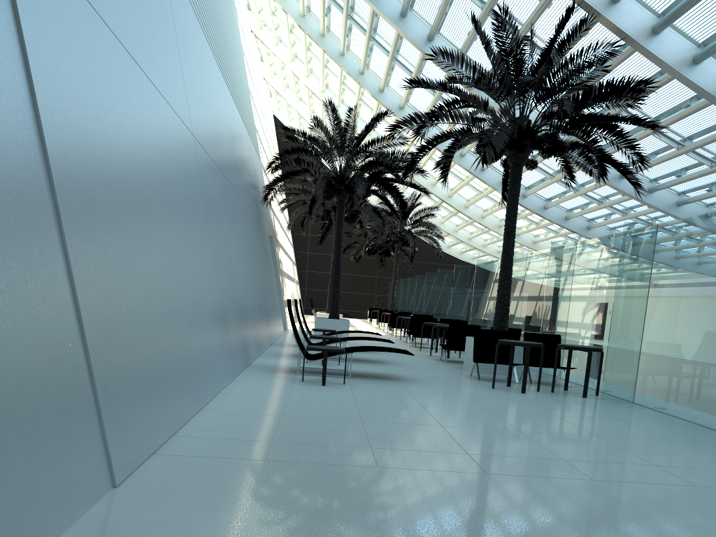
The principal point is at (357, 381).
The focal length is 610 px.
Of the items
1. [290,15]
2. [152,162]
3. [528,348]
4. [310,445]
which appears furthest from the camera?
[290,15]

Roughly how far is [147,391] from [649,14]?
1182 cm

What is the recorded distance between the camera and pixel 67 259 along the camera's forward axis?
3.41 meters

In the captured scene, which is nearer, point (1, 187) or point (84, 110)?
point (1, 187)

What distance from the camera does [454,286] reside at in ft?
66.2

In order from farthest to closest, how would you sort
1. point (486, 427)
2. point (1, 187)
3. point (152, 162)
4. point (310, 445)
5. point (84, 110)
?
point (486, 427) > point (152, 162) > point (310, 445) > point (84, 110) > point (1, 187)

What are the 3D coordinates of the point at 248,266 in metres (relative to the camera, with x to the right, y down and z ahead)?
(-2.21, -2.34, 12.32)

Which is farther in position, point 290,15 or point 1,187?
point 290,15

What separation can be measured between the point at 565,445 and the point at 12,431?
4.69 m

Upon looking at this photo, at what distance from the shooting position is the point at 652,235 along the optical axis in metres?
8.91

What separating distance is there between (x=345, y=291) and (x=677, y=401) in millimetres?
35031

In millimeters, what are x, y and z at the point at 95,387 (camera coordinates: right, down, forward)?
(-1513, 29, 3512)

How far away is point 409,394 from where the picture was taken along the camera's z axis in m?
8.28

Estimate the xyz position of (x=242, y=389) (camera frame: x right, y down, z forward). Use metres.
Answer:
(-1.44, 0.10, 7.58)

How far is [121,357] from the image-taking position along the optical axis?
4007 millimetres

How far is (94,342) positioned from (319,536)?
177 centimetres

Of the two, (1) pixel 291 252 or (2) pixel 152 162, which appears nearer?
(2) pixel 152 162

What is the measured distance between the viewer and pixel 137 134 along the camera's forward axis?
525 cm

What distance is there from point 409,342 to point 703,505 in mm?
15694

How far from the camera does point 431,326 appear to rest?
1835cm

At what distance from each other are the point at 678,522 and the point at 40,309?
151 inches

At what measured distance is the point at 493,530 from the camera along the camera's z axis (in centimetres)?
338

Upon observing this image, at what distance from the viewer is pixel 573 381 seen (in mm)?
11450
